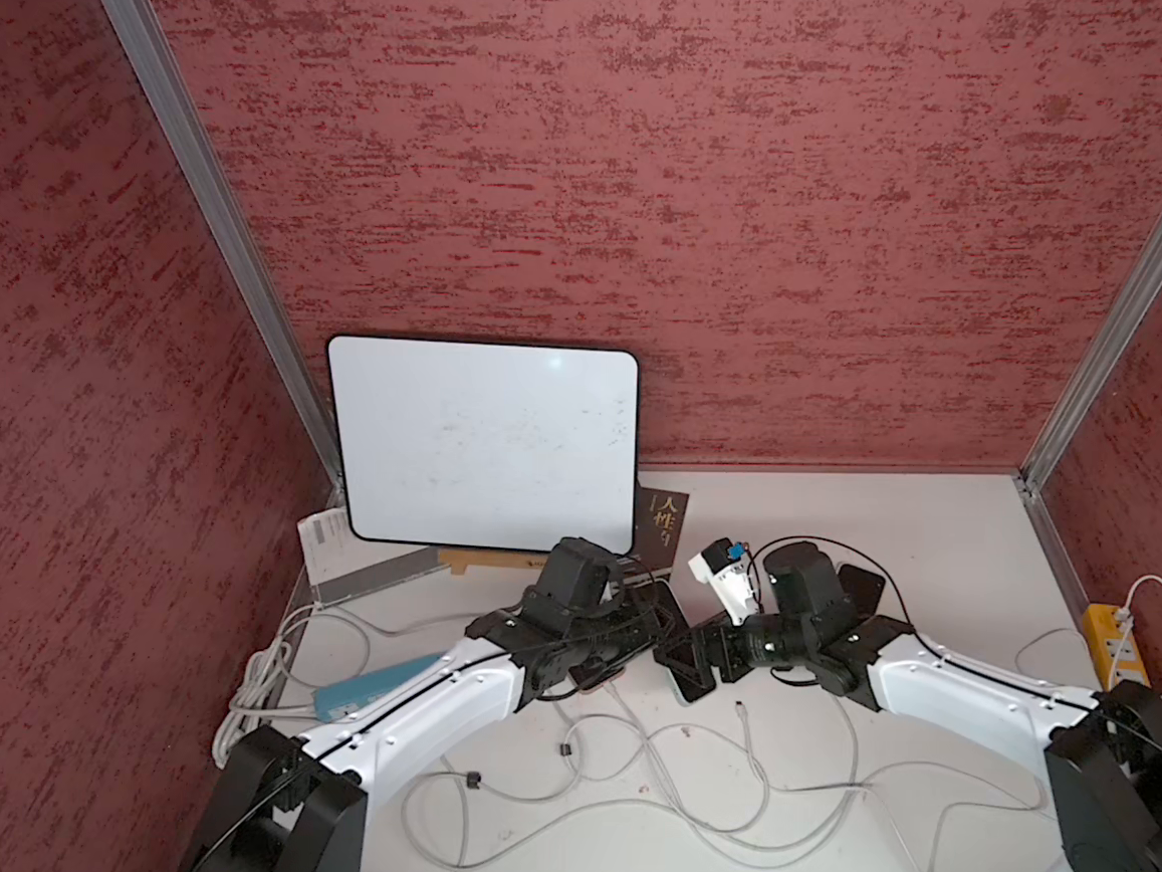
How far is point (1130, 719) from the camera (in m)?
0.482
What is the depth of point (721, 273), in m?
0.991
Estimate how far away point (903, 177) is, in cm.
89.3
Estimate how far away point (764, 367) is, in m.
1.112
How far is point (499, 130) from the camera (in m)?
0.847
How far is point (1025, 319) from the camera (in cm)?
105.1
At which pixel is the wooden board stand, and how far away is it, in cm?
(459, 561), 108.8 cm
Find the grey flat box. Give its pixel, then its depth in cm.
(343, 570), 108.6 cm
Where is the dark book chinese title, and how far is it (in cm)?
(661, 511), 116.0 cm
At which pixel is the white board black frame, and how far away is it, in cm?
(443, 442), 100.7 cm
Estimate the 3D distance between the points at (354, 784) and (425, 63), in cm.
75.9
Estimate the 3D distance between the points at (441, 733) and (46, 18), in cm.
75.7
